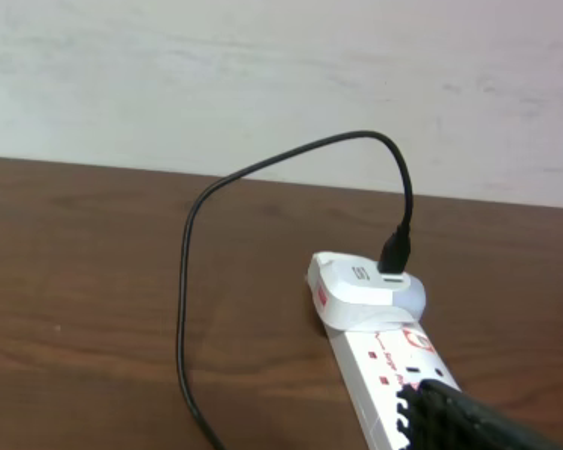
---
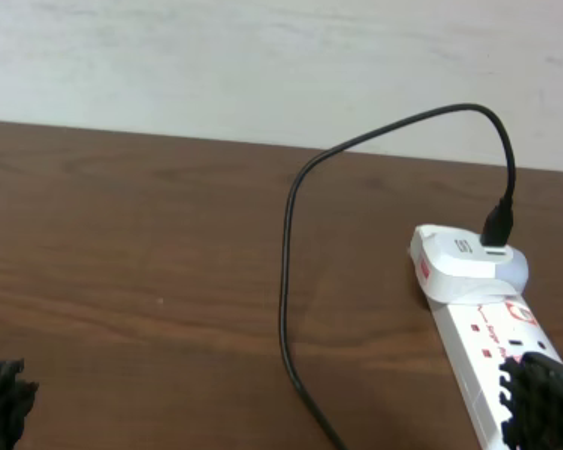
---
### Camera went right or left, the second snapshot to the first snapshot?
right

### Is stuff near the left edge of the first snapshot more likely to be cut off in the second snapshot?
no

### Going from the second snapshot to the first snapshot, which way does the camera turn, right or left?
right

